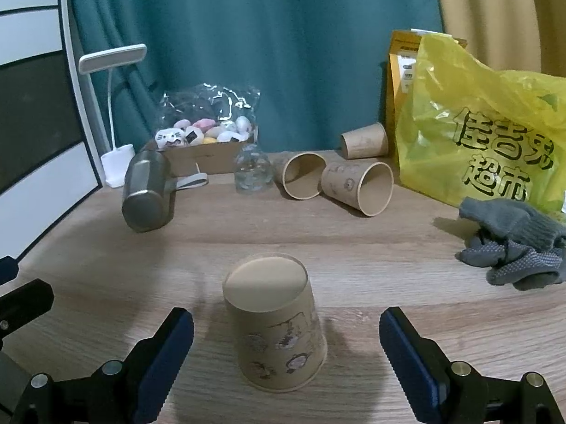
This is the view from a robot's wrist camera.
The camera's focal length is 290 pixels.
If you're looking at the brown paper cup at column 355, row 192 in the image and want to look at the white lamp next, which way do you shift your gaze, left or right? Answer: Left.
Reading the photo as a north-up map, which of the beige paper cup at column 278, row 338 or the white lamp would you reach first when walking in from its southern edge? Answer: The beige paper cup.
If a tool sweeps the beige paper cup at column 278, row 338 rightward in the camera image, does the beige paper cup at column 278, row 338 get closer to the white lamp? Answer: No.
